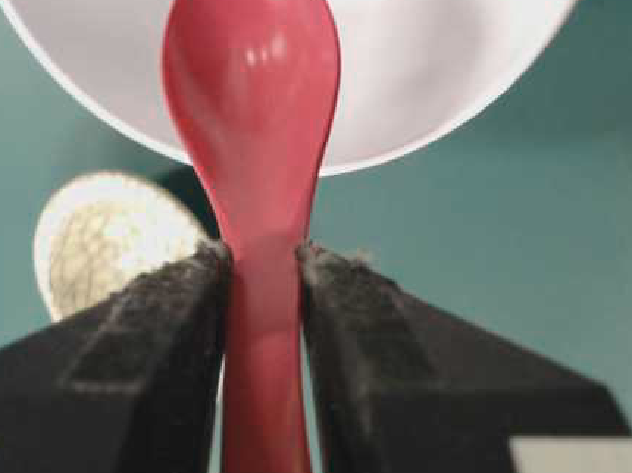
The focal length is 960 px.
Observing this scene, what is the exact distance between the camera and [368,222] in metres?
0.293

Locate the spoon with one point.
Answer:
(255,110)

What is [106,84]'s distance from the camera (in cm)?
22.8

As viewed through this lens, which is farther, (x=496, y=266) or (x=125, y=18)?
(x=496, y=266)

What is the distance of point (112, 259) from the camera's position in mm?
299

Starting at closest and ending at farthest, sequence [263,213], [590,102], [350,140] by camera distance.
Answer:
[263,213] → [350,140] → [590,102]

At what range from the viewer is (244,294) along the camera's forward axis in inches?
6.24

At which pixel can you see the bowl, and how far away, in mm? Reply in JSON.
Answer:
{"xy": [83, 9], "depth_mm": 234}

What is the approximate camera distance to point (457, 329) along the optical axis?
10.5cm

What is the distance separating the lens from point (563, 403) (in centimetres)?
8.3

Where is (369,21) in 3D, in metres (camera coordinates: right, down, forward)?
(0.014, -0.056, 0.249)

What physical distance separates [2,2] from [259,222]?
0.331 ft

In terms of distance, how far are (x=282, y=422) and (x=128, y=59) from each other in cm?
12.2

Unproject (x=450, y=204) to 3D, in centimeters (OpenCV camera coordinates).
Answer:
(4.0, -0.9, 28.5)

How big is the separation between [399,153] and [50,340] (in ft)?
0.400

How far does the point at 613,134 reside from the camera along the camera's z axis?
0.875 feet

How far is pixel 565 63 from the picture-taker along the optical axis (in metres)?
0.263
